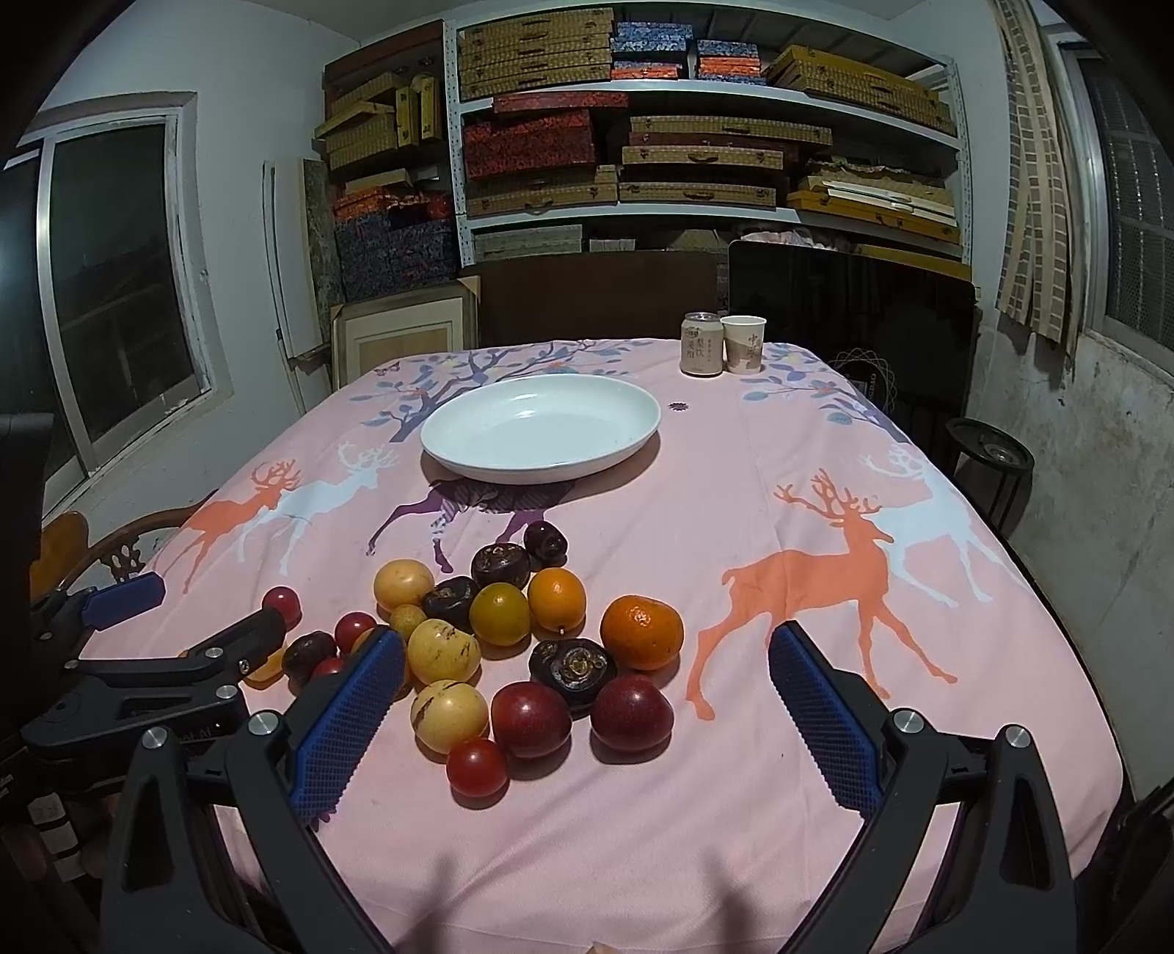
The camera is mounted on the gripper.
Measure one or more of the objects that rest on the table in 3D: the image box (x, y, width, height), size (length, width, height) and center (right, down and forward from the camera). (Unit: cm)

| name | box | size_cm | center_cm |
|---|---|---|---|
| red cherry tomato | [446, 738, 62, 60] | [2.8, 2.4, 2.3] | [-5.0, 13.7, 17.2] |

